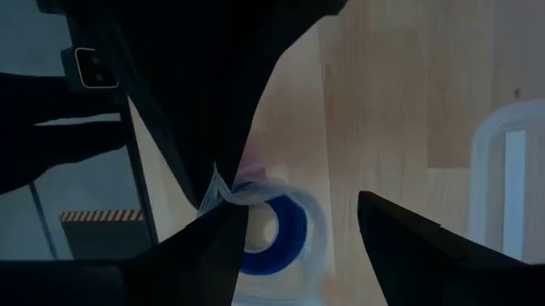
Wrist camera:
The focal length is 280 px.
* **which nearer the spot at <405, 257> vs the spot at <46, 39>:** the spot at <405, 257>
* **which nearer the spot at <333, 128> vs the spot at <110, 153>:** the spot at <333, 128>
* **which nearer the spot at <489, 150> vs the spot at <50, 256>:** the spot at <489, 150>
